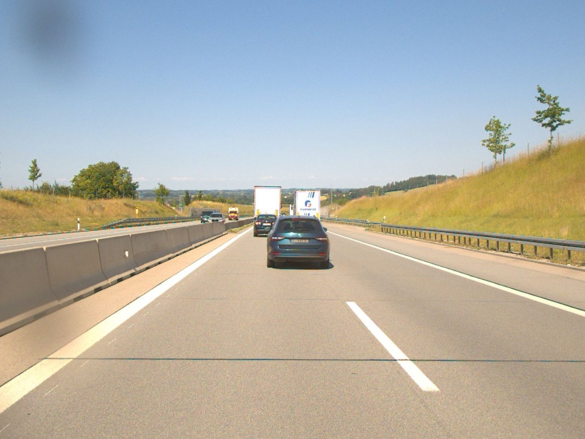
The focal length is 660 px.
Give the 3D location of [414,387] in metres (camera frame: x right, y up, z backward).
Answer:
(1.10, -1.44, -5.96)

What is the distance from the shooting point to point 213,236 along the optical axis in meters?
40.4

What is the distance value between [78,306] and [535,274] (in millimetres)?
11930

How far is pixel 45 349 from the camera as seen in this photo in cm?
757

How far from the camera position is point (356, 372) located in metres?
6.49

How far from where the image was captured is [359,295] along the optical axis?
12.6 meters

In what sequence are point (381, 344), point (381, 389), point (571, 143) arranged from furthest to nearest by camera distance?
point (571, 143) > point (381, 344) > point (381, 389)

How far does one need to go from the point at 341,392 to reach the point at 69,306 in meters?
7.00

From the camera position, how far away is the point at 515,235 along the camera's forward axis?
30.8 m

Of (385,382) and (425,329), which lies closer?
(385,382)

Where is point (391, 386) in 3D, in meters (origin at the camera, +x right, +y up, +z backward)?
(0.90, -1.44, -6.04)

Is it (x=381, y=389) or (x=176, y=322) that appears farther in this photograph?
(x=176, y=322)

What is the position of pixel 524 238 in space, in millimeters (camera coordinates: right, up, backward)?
(8764, -684, -25012)

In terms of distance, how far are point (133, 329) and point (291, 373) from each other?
3268mm

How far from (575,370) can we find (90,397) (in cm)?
467

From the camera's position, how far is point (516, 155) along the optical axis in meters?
53.0

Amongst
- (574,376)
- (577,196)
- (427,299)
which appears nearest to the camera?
(574,376)

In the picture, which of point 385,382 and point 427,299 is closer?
point 385,382

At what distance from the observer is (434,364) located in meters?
6.90

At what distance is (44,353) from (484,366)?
187 inches

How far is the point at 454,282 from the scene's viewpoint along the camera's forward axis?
15373 millimetres

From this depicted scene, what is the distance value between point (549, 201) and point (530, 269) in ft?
48.5

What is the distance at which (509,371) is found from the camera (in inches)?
261
